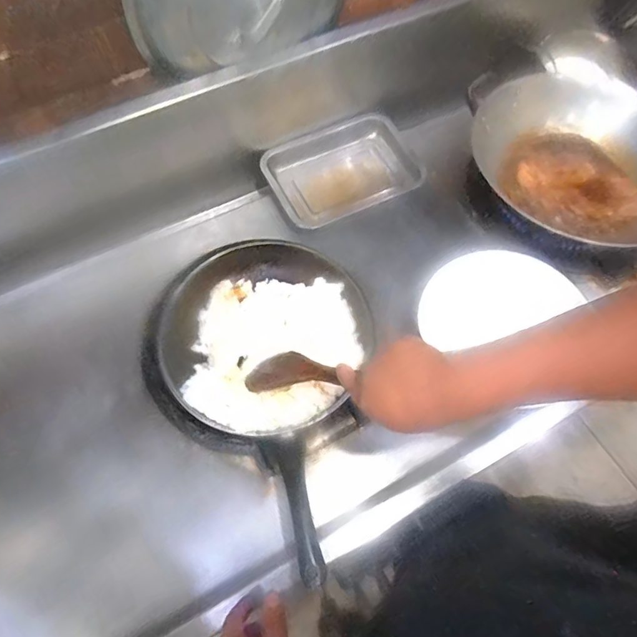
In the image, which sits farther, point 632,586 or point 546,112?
point 546,112

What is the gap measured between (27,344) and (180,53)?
467 millimetres

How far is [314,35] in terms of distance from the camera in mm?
726

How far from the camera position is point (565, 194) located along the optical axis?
0.821 metres

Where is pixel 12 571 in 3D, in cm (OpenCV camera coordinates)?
(-38.5, 31.8, 59.0)

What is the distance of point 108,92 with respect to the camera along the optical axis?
676 mm

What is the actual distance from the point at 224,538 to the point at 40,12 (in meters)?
0.682

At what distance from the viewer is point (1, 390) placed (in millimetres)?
642

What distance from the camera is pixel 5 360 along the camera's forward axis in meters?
0.657

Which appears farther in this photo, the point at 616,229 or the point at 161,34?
the point at 616,229

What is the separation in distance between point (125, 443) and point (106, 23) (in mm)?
551

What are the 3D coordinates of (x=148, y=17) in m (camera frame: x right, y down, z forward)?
(-0.222, -0.392, 0.623)

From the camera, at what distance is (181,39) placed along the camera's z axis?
2.174 ft

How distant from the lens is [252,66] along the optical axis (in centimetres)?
73.4

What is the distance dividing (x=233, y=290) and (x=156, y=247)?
0.445 ft

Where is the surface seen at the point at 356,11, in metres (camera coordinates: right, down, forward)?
(0.060, -0.488, 0.763)

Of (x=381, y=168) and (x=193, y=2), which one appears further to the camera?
(x=381, y=168)

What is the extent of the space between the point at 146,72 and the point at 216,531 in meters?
0.634

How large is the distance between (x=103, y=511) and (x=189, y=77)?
2.058 feet

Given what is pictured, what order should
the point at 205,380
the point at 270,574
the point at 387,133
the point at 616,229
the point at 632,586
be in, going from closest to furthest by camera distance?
the point at 632,586 → the point at 270,574 → the point at 205,380 → the point at 616,229 → the point at 387,133

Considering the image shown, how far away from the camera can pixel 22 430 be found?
2.081ft

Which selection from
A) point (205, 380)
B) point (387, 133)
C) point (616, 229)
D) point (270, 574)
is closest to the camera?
point (270, 574)

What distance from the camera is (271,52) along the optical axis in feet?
2.371
